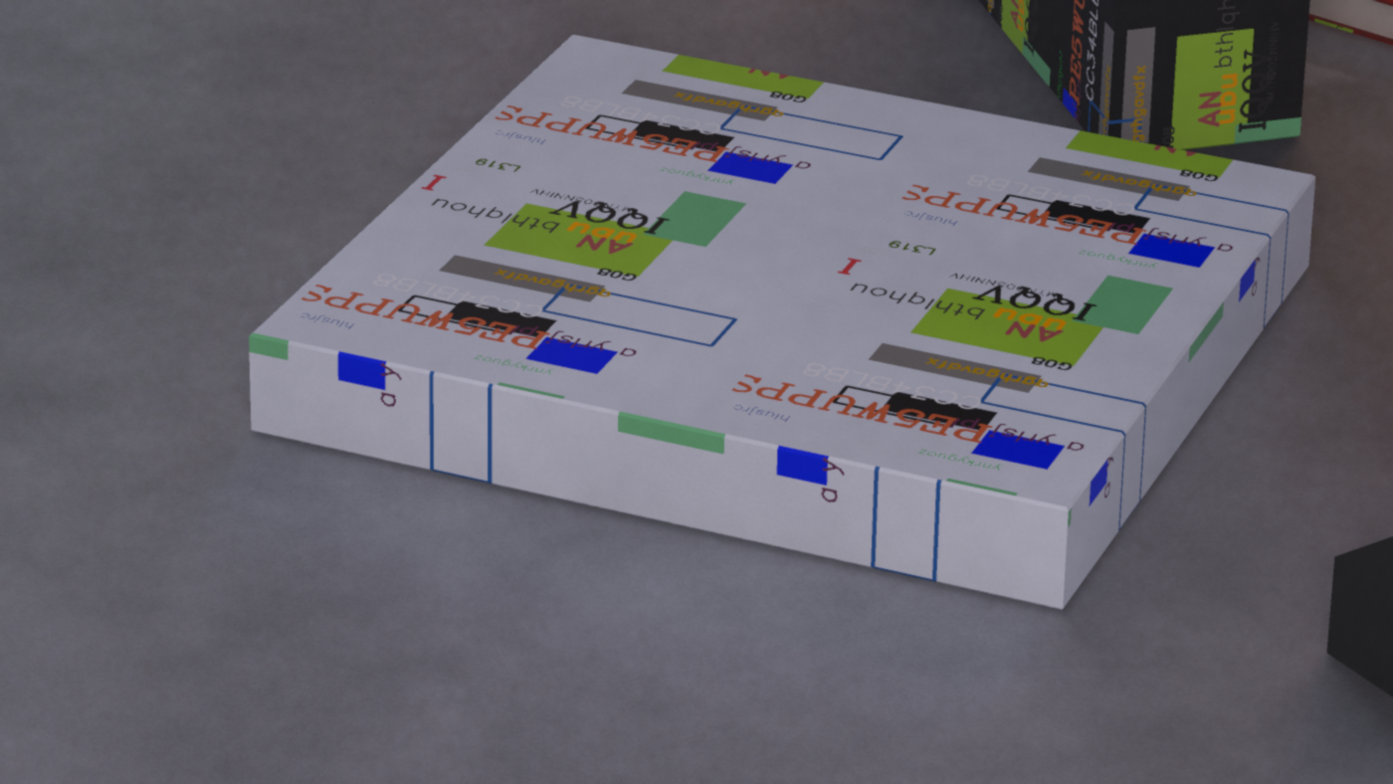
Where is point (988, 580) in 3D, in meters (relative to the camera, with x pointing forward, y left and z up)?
(1.324, -0.070, -0.046)

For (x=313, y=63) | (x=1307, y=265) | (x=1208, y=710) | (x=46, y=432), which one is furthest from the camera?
(x=313, y=63)

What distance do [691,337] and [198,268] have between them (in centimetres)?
16.2

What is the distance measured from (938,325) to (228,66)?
290 millimetres

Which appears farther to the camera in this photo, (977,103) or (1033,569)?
(977,103)

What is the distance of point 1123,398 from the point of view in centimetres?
135.6

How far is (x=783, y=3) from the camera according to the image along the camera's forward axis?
5.357 feet

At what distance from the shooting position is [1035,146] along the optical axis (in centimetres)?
148.3

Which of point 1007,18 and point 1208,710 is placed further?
point 1007,18

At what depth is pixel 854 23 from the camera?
1.621 metres

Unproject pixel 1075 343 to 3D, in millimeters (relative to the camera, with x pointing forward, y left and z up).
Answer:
(1381, -95, 12)

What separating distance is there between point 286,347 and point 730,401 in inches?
4.53

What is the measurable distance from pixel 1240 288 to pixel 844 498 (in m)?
0.147

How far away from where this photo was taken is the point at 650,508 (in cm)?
135.4

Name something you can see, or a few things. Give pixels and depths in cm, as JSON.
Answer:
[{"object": "box", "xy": [794, 315], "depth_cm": 139.2}]

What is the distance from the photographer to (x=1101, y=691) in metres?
1.287

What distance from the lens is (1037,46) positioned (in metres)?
1.588

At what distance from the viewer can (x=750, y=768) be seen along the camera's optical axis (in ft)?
4.117
